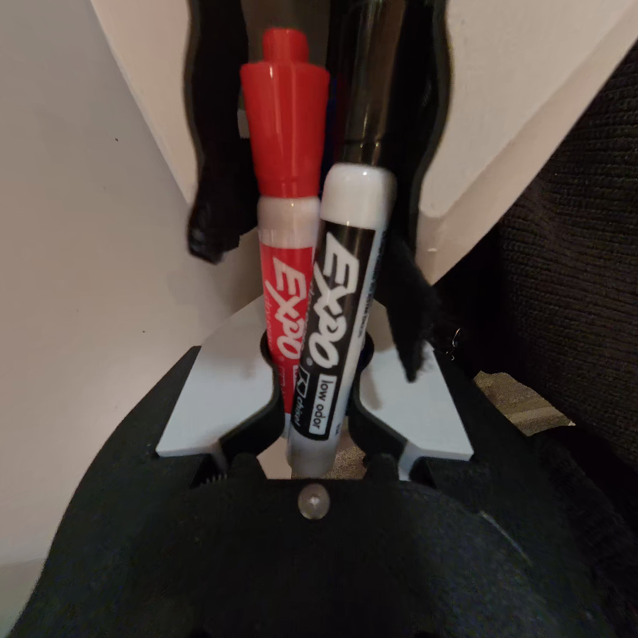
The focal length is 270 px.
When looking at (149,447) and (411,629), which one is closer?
(411,629)

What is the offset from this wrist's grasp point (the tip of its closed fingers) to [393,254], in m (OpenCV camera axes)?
(0.018, -0.005, -0.086)

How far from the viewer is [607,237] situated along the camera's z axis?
16.0cm

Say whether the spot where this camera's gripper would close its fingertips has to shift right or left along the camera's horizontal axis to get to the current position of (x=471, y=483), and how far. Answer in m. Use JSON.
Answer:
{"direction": "right", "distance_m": 0.034}

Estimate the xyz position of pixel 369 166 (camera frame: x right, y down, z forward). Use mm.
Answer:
(10, -30, 53)

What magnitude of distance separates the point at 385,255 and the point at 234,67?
50 mm

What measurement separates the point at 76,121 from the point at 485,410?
173 mm

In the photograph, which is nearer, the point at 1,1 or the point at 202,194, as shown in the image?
the point at 202,194

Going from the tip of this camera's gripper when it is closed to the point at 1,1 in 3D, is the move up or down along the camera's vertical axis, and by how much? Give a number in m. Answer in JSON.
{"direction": "up", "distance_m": 0.094}

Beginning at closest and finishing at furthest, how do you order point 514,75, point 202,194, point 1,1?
point 514,75
point 202,194
point 1,1

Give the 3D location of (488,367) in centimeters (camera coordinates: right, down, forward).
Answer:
(18.1, 5.1, 28.4)

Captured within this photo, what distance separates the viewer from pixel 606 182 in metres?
0.15

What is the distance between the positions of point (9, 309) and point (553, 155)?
1.012 feet

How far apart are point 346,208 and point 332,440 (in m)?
0.07

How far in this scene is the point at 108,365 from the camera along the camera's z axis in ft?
0.46

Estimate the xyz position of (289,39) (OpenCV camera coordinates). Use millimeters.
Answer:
(-5, -51, 49)

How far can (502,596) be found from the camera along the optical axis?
4.0 cm

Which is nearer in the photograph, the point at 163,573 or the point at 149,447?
the point at 163,573

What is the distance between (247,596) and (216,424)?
35mm

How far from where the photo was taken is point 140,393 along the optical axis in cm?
15.3

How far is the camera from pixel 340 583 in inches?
1.60

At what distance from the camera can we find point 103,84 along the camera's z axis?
0.10 metres

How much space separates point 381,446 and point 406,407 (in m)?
0.01

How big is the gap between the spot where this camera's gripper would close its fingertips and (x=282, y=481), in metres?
0.10

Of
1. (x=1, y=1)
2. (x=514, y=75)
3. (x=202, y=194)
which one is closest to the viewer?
(x=514, y=75)

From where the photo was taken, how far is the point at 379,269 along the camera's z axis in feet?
0.21

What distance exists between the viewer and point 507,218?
0.568 feet
